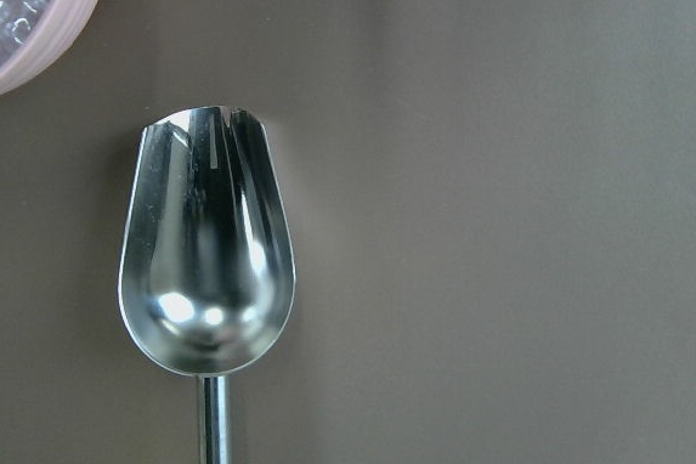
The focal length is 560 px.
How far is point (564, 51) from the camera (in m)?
0.31
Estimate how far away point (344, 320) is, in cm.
33.7
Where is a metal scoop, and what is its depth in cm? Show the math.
Position in the image: (205, 275)
Edge pixels: (119, 290), (293, 290)
Apparent size = 293 - 119 = 174 px
Real size ~ 9.6 cm
Depth = focal length * real size / apparent size = 560 * 9.6 / 174 = 30.9 cm
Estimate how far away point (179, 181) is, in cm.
31.5
